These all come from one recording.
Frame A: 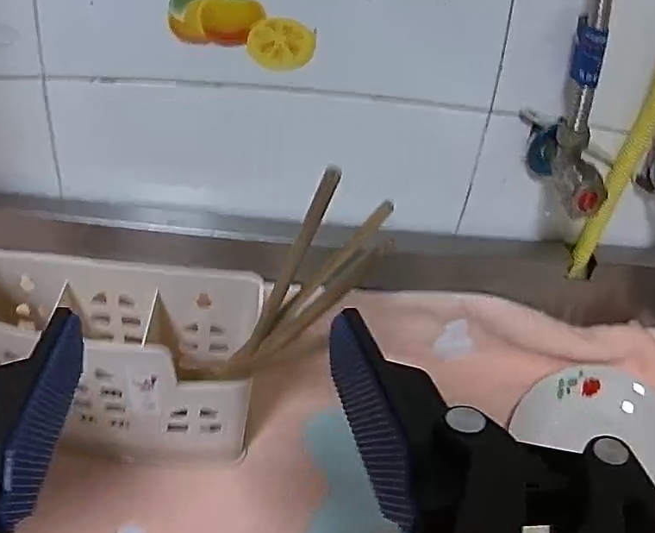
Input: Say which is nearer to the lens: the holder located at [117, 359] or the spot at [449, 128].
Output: The closer one is the holder located at [117, 359].
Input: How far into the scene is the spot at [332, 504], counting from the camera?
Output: I'd estimate 14.5 in.
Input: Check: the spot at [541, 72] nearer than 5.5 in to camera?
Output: no
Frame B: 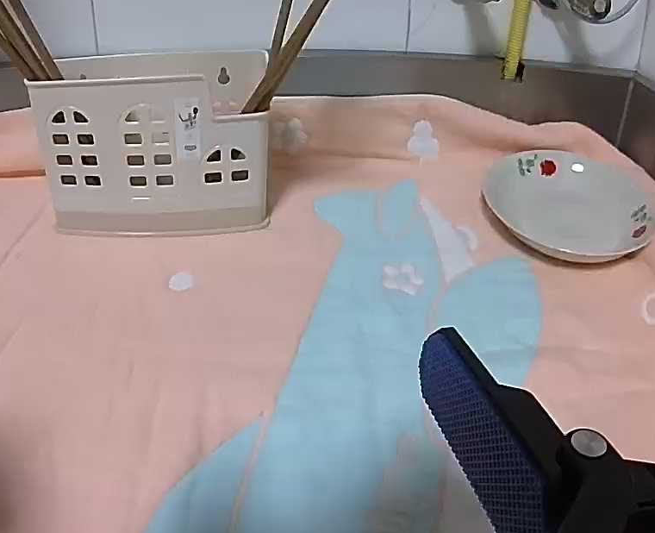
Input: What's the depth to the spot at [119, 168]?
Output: Its depth is about 15.7 in.
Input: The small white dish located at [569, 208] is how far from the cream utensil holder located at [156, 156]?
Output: approx 15.9 in
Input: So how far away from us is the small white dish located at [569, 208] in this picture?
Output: Maybe 20.0 in.
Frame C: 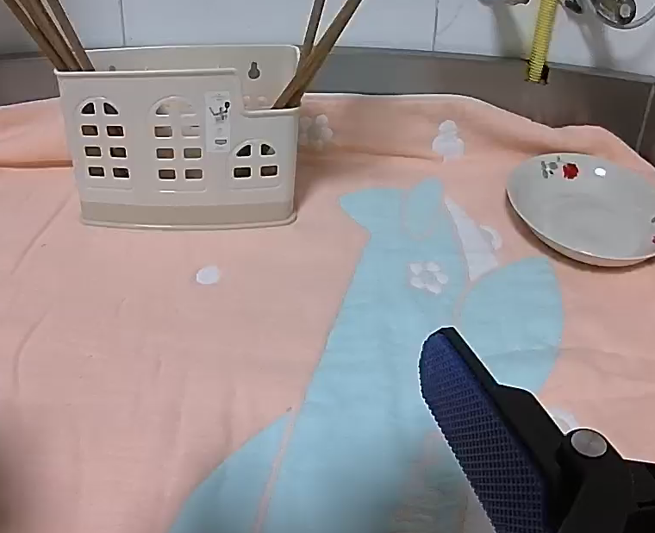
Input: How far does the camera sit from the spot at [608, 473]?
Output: Looks like 2.7 in.
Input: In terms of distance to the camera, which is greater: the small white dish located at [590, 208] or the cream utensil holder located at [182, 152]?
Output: The small white dish, by depth.
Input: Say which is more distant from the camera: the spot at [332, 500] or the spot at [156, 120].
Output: The spot at [156, 120] lies farther out.
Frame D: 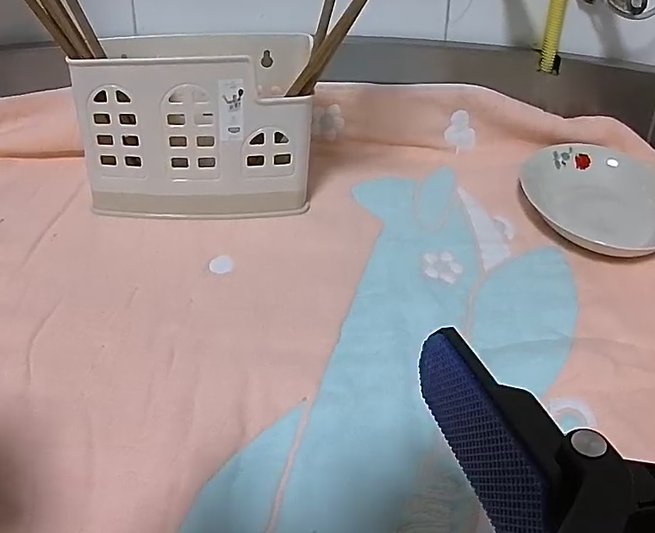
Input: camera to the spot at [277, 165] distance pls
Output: The spot at [277, 165] sits about 16.9 in away.
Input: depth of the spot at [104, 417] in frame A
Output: Maybe 12.8 in.
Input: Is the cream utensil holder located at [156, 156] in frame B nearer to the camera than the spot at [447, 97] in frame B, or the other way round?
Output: Pretty sure it's the cream utensil holder located at [156, 156] in frame B.
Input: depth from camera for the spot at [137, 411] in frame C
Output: Around 11.7 in.
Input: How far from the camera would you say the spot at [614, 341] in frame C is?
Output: About 14.5 in from the camera.
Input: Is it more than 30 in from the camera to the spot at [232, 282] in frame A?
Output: no
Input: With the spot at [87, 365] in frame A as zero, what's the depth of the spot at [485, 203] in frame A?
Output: by 5.4 in
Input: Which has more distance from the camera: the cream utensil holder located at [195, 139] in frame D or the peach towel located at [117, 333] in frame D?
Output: I'd go with the cream utensil holder.
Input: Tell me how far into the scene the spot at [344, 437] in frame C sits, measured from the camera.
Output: Roughly 11.9 in.
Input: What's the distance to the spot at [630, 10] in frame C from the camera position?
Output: 17.1 in from the camera.
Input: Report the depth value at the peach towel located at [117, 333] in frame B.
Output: Depth: 13.7 in.
